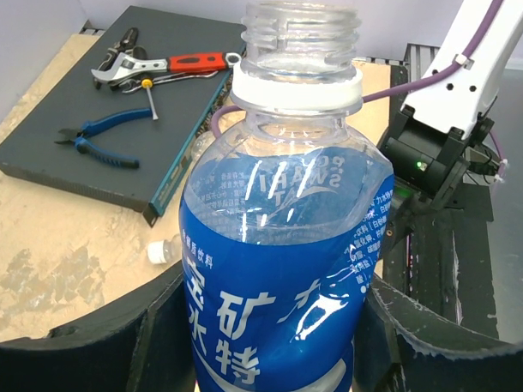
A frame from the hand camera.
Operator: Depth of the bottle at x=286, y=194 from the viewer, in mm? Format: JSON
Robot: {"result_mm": 82}
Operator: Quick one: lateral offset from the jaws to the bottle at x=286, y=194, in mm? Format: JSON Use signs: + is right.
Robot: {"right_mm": 5}
